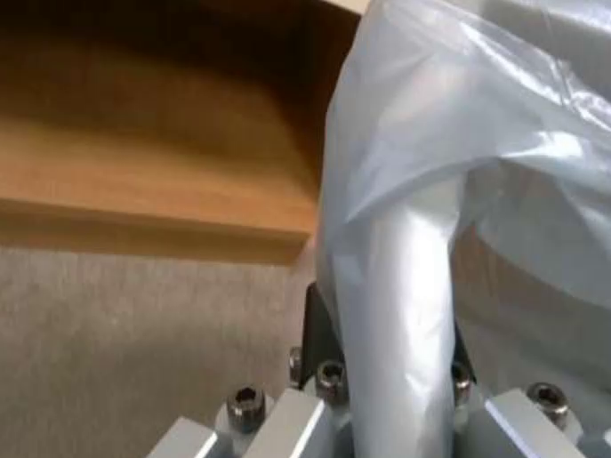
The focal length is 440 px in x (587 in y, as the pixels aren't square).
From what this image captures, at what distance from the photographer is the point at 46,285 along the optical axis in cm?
43.4

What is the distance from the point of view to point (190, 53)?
1.924 ft

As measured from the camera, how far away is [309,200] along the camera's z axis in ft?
1.776

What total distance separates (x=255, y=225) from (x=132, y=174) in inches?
5.17

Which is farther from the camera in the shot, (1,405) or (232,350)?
(232,350)

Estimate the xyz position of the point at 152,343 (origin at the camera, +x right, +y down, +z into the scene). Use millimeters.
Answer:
(-157, 89, 449)

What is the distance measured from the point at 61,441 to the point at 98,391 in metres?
0.043

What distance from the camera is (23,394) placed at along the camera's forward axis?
0.382m

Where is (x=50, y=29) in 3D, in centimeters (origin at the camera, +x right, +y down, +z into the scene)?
(-28.4, -16.6, 50.5)

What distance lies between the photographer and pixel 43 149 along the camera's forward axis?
42.4 cm

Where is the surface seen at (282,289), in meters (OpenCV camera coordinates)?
(-0.028, 0.057, 0.543)

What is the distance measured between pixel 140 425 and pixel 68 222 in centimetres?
16.5

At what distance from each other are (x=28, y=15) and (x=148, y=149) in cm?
18.1

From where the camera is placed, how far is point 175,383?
44.0cm

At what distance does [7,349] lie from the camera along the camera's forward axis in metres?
0.393

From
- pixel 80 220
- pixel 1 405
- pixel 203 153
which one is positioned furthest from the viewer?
pixel 203 153

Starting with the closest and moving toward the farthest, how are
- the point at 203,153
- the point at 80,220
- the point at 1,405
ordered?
the point at 1,405 → the point at 80,220 → the point at 203,153

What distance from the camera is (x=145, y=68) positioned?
53.7cm

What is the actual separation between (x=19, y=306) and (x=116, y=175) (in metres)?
0.128

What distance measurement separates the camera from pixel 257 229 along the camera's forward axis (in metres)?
0.488

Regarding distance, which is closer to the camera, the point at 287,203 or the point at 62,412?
the point at 62,412

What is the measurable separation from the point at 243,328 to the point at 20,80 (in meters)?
0.296

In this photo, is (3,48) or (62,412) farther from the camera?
(3,48)
